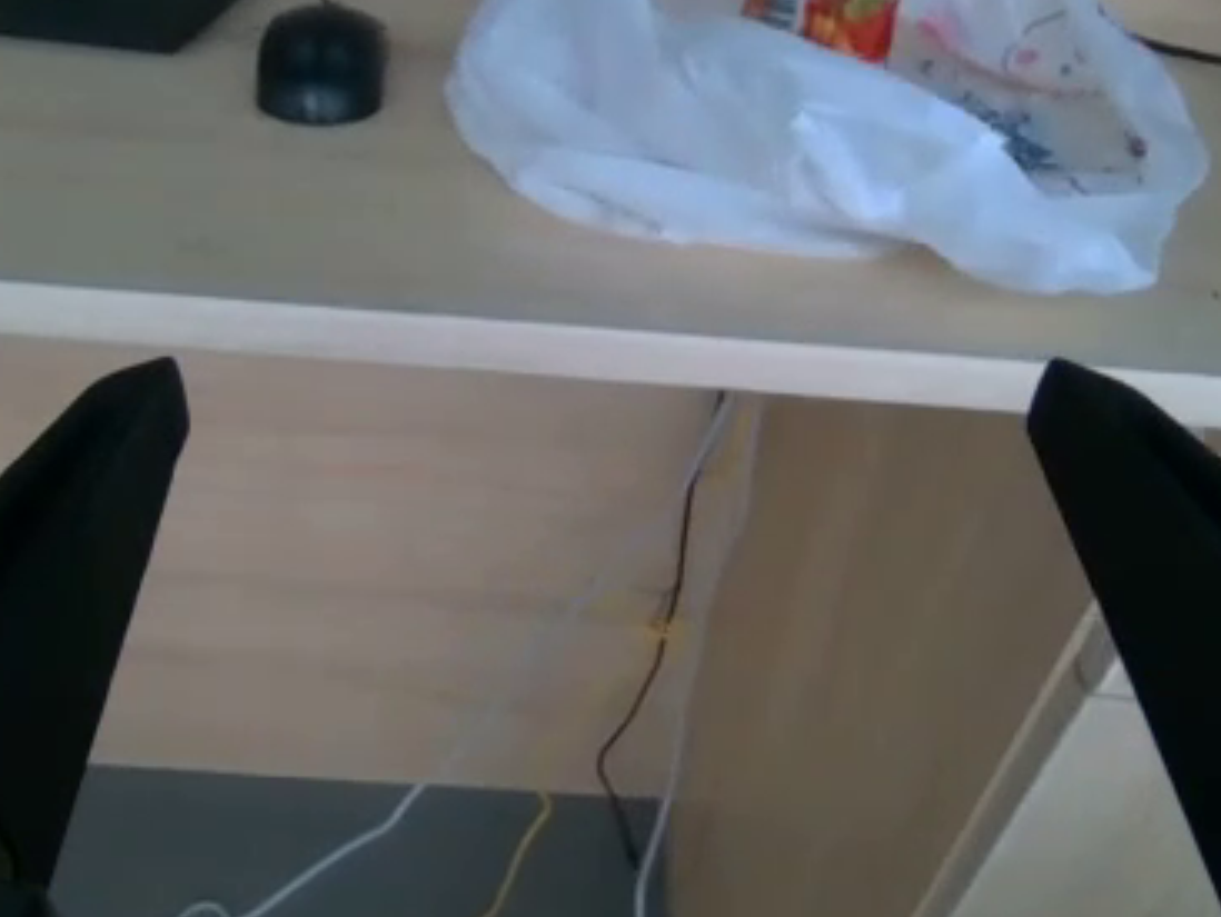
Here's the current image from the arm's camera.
Can I get the width of the black mouse?

My estimate is 4.9 cm.

How far away from the viewer does the black mouse sit?

42.7 cm.

Checking: how far is the bag from my camera right now?

35.7 cm, roughly.

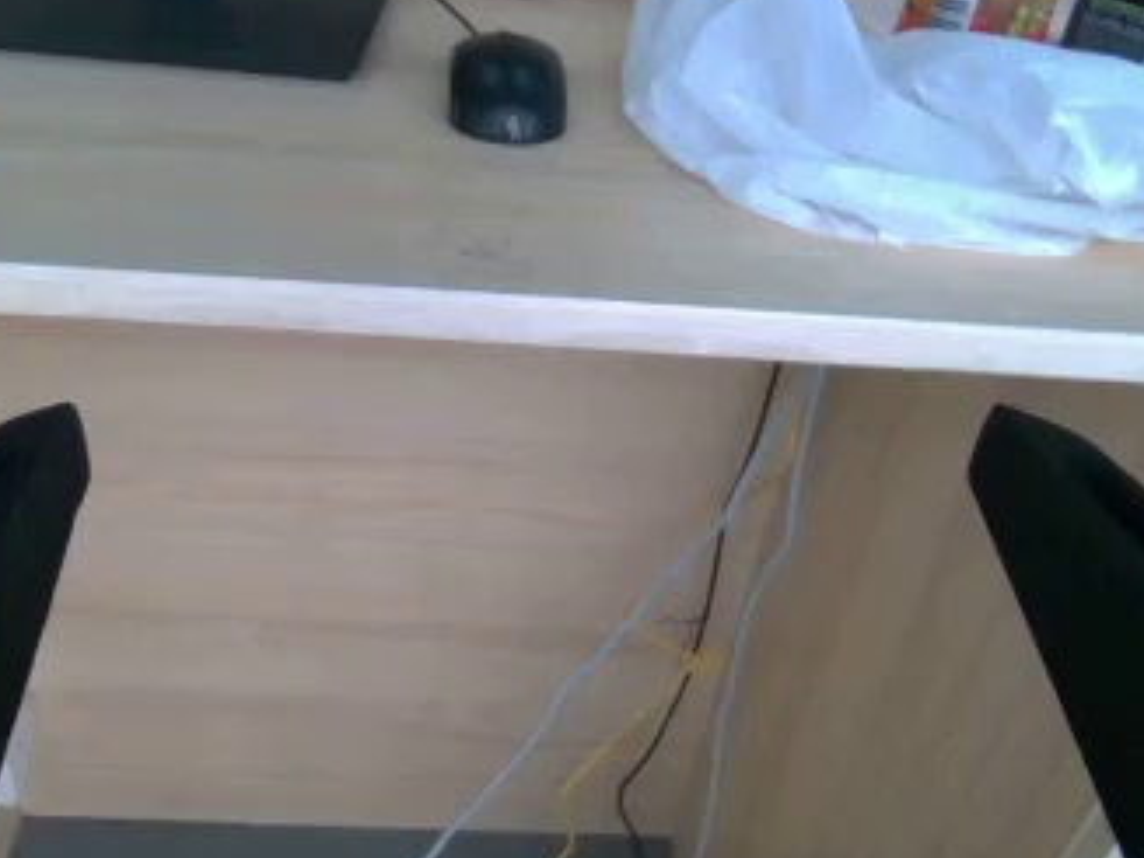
How far away from the viewer does the bag at pixel (949,138) sit?

39.4 cm.

Checking: how far is the black mouse from my camera right now?

47.0 cm, roughly.

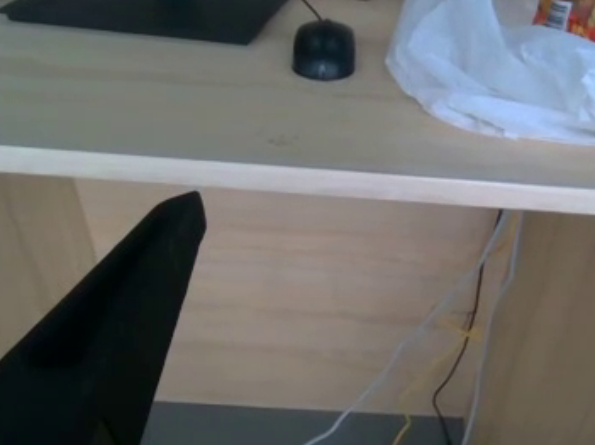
How far away from the viewer does the black mouse sit?

43.3 cm.

Checking: how far is the bag from my camera right now?

37.0 cm, roughly.

